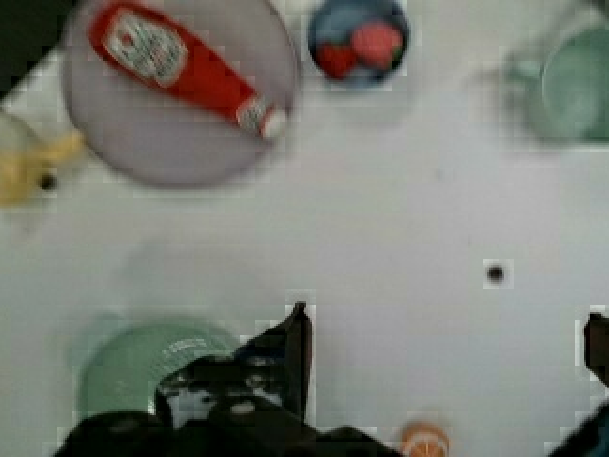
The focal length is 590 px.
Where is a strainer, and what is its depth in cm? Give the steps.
Position in the image: (128, 366)
Edges: (79, 409), (203, 321)
Apparent size = √((203 - 79)² + (409 - 321)²) = 152 px
True size ≈ 16.7 cm
Distance from the camera = focal length × true size / apparent size = 590 × 16.7 / 152 = 64.8 cm
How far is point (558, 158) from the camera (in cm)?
65.5
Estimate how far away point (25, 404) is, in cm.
65.9
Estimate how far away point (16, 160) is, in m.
0.63
